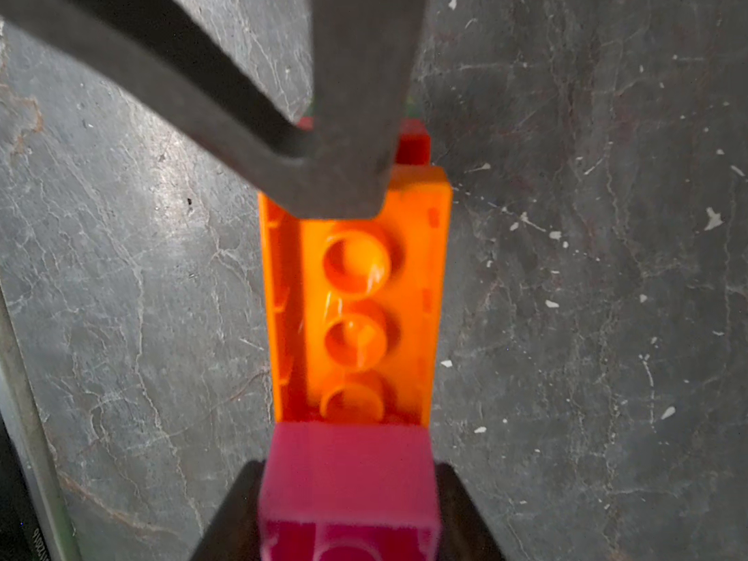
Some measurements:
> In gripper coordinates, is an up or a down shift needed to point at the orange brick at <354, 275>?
up
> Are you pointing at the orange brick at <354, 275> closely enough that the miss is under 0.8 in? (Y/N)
N
